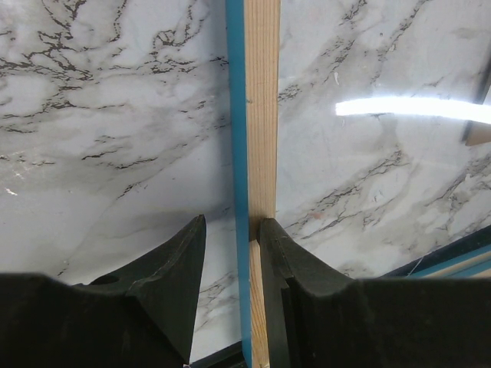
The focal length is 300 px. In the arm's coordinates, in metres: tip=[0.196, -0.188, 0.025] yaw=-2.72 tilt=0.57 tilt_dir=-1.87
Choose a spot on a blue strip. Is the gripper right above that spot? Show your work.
Blue strip: at (235, 40)
Where the gripper would land: (224, 210)
Error right in the image ≈ 0.005 m
Error up in the image ≈ 0.083 m
Image right, in the arm's axes = (cos(yaw), sin(yaw)) = (cos(-2.72), sin(-2.72)) = (-0.912, -0.409)
Image up, in the arm's axes = (-sin(yaw), cos(yaw)) = (0.409, -0.912)
Move = error right × image right + error up × image up = 0.005 × (-0.912, -0.409) + 0.083 × (0.409, -0.912) = (0.029, -0.078) m
New position = tip + move = (0.196, -0.188) + (0.029, -0.078) = (0.225, -0.266) m
Distance to move = √(0.029² + (-0.078)²) = 0.083 m
Lined up (within 0.02 m)? 0.083 ≥ 0.02, so no
